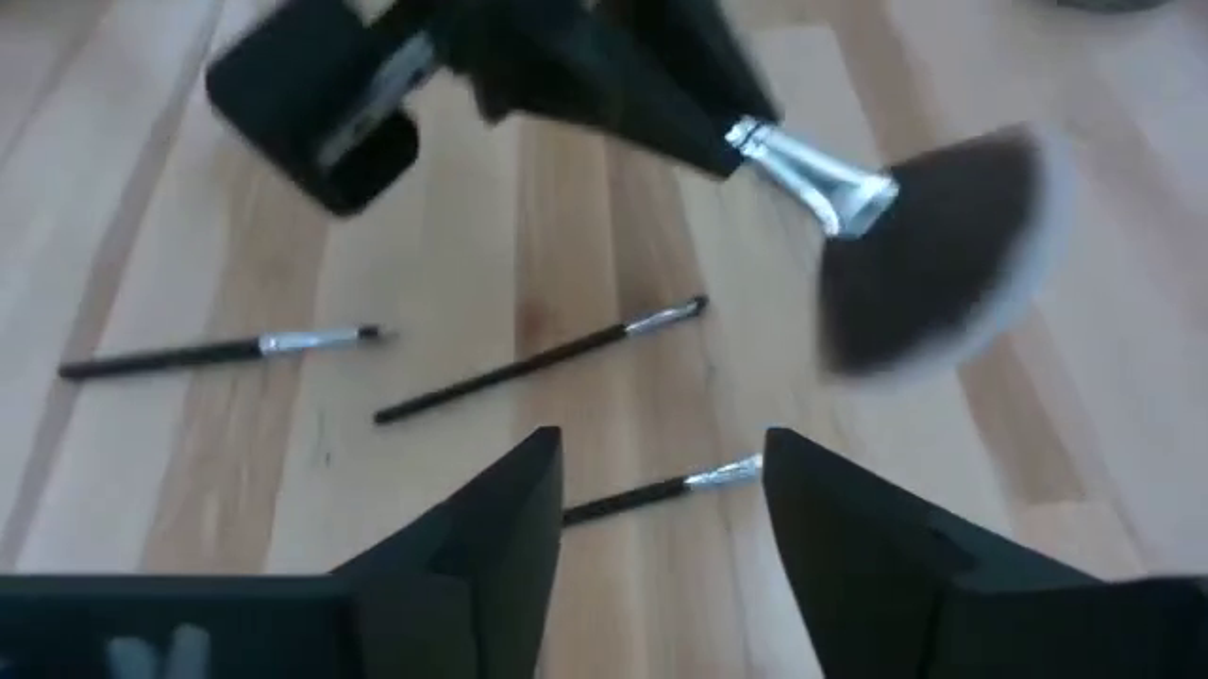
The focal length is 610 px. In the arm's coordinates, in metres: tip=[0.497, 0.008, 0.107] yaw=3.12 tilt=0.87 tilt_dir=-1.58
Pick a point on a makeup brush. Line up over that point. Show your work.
Makeup brush: at (940, 225)
Going straight down, the gripper lands at: (641, 559)
Error right in the image ≈ 0.063 m
Error up in the image ≈ 0.050 m
Image right, in the arm's axes = (cos(yaw), sin(yaw)) = (cos(3.12), sin(3.12)) = (-1.000, 0.022)
Image up, in the arm's axes = (-sin(yaw), cos(yaw)) = (-0.022, -1.000)
Move = error right × image right + error up × image up = 0.063 × (-1.000, 0.022) + 0.050 × (-0.022, -1.000) = (-0.064, -0.049) m
Goal = tip + move = (0.497, 0.008) + (-0.064, -0.049) = (0.433, -0.041) m
Length of the move = √((-0.064)² + (-0.049)²) = 0.081 m
Lined up before moving (within 0.02 m)? 0.081 ≥ 0.02, so no
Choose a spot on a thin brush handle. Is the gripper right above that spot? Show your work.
Thin brush handle: at (669, 489)
Going straight down, the gripper lands at: (641, 559)
Error right in the image ≈ 0.010 m
Error up in the image ≈ 0.023 m
Image right, in the arm's axes = (cos(yaw), sin(yaw)) = (cos(3.12), sin(3.12)) = (-1.000, 0.022)
Image up, in the arm's axes = (-sin(yaw), cos(yaw)) = (-0.022, -1.000)
Move = error right × image right + error up × image up = 0.010 × (-1.000, 0.022) + 0.023 × (-0.022, -1.000) = (-0.011, -0.023) m
Goal = tip + move = (0.497, 0.008) + (-0.011, -0.023) = (0.486, -0.015) m
Length of the move = √((-0.011)² + (-0.023)²) = 0.025 m
Lined up (within 0.02 m)? 0.025 ≥ 0.02, so no
